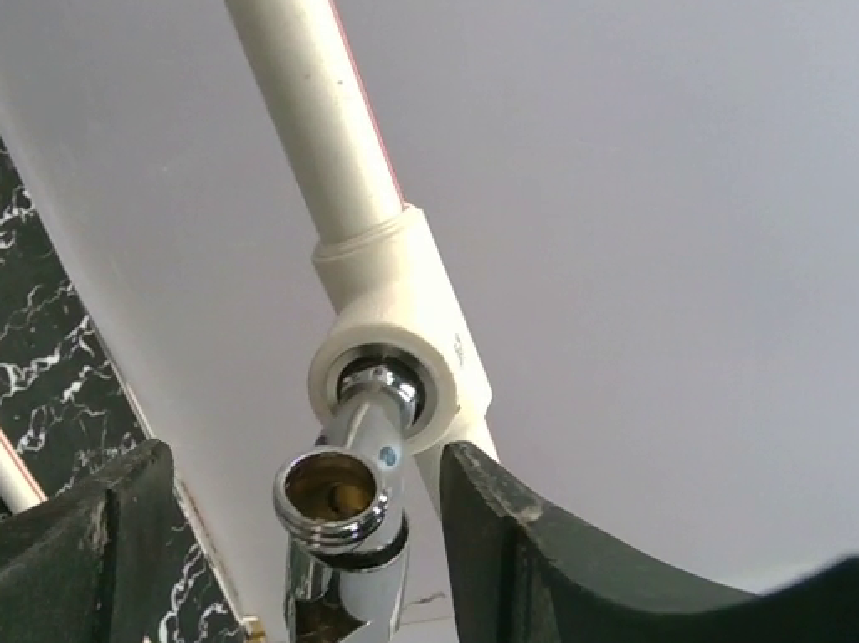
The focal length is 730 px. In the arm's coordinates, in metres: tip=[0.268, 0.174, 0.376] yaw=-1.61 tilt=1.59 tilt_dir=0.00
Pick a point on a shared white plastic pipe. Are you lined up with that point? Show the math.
Shared white plastic pipe: pixel (382, 272)
Spot straight below the gripper: (302, 453)
Error right in the picture ≈ 0.010 m
Error up in the picture ≈ 0.058 m
Picture right, in the arm's axes = (cos(yaw), sin(yaw)) = (cos(-1.61), sin(-1.61)) = (-0.039, -0.999)
Picture up, in the arm's axes = (-sin(yaw), cos(yaw)) = (0.999, -0.039)
Move = error right · picture right + error up · picture up = 0.010 · (-0.039, -0.999) + 0.058 · (0.999, -0.039) = (0.058, -0.012) m
New position = tip + move = (0.268, 0.174) + (0.058, -0.012) = (0.326, 0.162) m
Length of the move = √(0.058² + (-0.012)²) = 0.059 m
Lined up (within 0.02 m)? 0.059 ≥ 0.02, so no
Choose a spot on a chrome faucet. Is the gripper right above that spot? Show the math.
Chrome faucet: pixel (337, 486)
Spot straight below the gripper: (302, 453)
Error right in the picture ≈ -0.003 m
Error up in the picture ≈ -0.012 m
Picture right, in the arm's axes = (cos(yaw), sin(yaw)) = (cos(-1.61), sin(-1.61)) = (-0.039, -0.999)
Picture up, in the arm's axes = (-sin(yaw), cos(yaw)) = (0.999, -0.039)
Move = error right · picture right + error up · picture up = -0.003 · (-0.039, -0.999) + (-0.012) · (0.999, -0.039) = (-0.012, 0.003) m
New position = tip + move = (0.268, 0.174) + (-0.012, 0.003) = (0.256, 0.177) m
Length of the move = √((-0.012)² + 0.003²) = 0.012 m
Lined up (within 0.02 m)? 0.012 < 0.02, so yes
